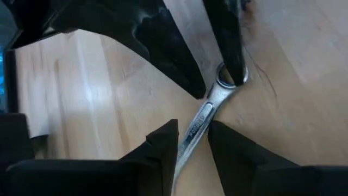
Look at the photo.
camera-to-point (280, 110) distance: 73 mm.
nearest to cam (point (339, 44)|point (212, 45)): Point (339, 44).
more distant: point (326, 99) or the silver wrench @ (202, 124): The silver wrench @ (202, 124).
